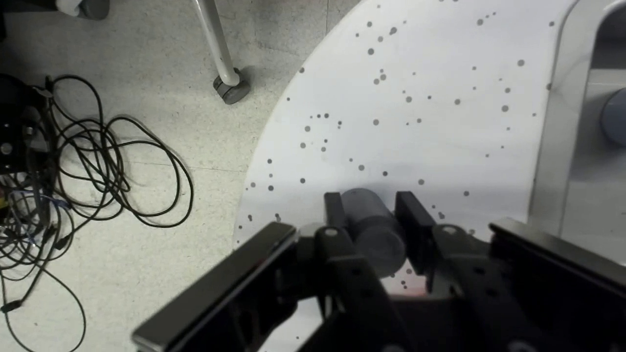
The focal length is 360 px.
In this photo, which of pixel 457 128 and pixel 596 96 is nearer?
pixel 457 128

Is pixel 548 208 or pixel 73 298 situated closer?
pixel 548 208

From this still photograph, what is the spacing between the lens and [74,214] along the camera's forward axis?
915 mm

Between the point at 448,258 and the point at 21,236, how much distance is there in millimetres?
1167

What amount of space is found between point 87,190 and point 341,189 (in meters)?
0.907

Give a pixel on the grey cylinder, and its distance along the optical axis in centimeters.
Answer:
[373,232], 14.2 centimeters

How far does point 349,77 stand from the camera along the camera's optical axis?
0.188 m

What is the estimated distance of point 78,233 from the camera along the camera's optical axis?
0.926 metres

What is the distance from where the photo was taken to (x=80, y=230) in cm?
92.3

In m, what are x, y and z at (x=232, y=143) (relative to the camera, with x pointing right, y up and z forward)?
(-0.181, 0.072, 0.812)

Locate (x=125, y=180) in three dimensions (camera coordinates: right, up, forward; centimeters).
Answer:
(-45.6, -1.1, 87.6)

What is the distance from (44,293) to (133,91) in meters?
0.625

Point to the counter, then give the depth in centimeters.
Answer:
(440, 142), 18.7 centimeters

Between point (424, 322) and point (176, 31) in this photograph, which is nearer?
point (424, 322)

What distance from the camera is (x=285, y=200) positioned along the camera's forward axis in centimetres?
20.6

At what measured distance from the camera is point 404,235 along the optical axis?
0.483 ft

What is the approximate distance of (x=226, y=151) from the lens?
818mm

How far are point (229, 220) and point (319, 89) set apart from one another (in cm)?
70.4

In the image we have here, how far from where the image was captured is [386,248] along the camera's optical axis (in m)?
0.143
